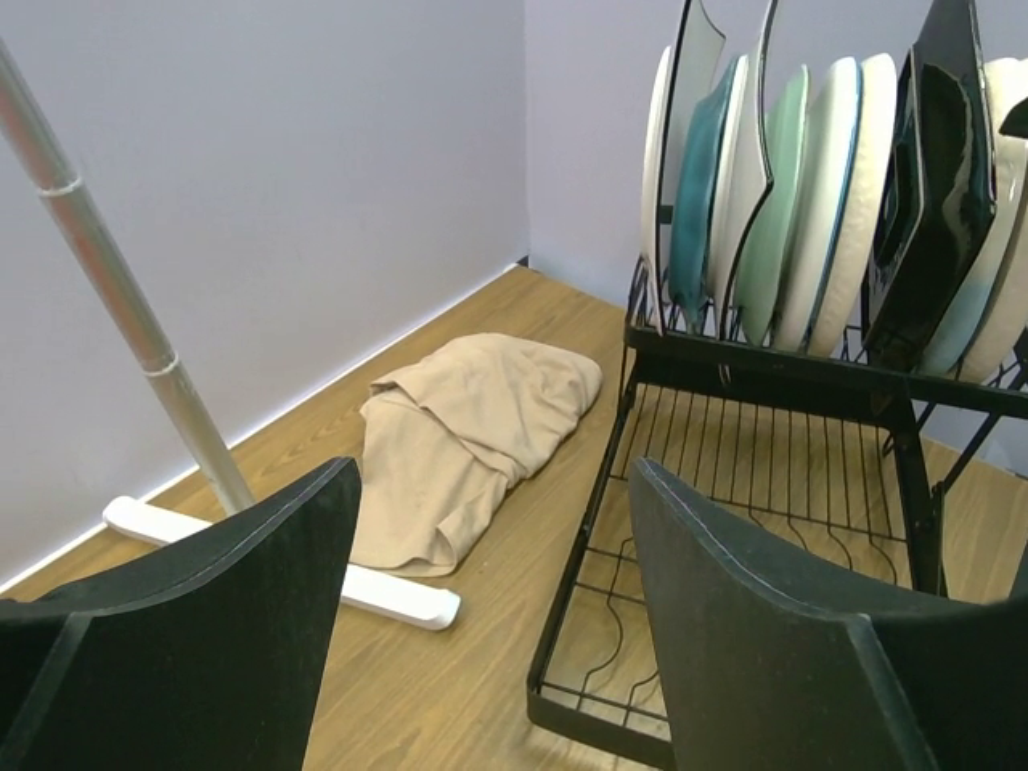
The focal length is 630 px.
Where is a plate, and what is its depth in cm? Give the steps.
Location: (762, 257)
Opposite edges: (746, 338), (799, 70)
Apparent size = sqrt((799 - 746)**2 + (338 - 70)**2) = 273 px
Real size ~ 16.9 cm
Distance from the camera = focal length * real size / apparent size = 630 * 16.9 / 273 = 39.0 cm
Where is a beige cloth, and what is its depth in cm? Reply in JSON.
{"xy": [466, 421], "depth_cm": 67.6}
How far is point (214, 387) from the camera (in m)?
0.67
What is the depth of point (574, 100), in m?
0.81
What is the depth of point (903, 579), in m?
0.53
